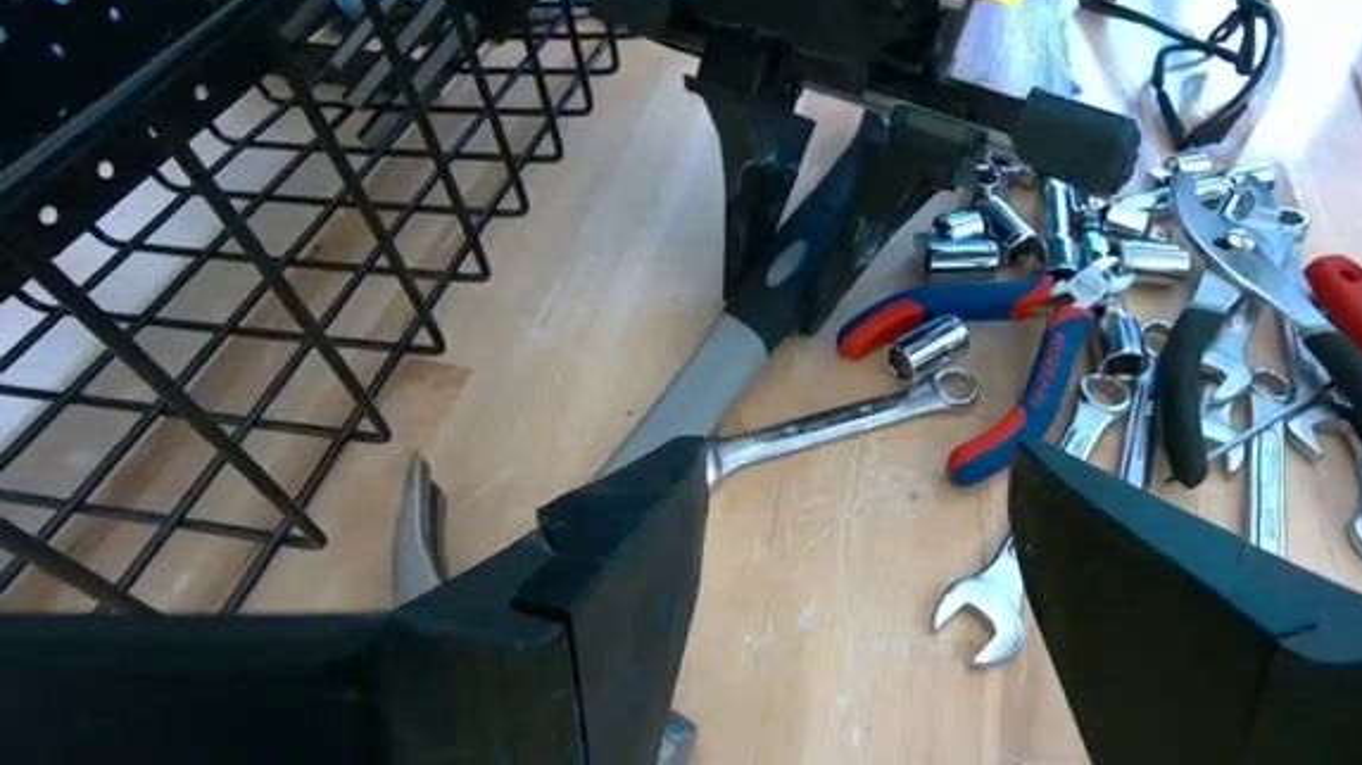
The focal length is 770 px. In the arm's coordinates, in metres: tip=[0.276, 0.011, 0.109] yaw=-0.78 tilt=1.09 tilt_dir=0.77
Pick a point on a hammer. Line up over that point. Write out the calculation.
Hammer: pixel (692, 395)
Going straight down, the gripper lands at: (794, 727)
Error right in the picture ≈ -0.031 m
Error up in the picture ≈ 0.094 m
Picture right, in the arm's axes = (cos(yaw), sin(yaw)) = (cos(-0.78), sin(-0.78)) = (0.711, -0.703)
Picture up, in the arm's axes = (-sin(yaw), cos(yaw)) = (0.703, 0.711)
Move = error right × picture right + error up × picture up = -0.031 × (0.711, -0.703) + 0.094 × (0.703, 0.711) = (0.044, 0.089) m
Goal = tip + move = (0.276, 0.011) + (0.044, 0.089) = (0.320, 0.100) m
Distance to move = √(0.044² + 0.089²) = 0.099 m
Already lined up (within 0.02 m)? 0.099 ≥ 0.02, so no
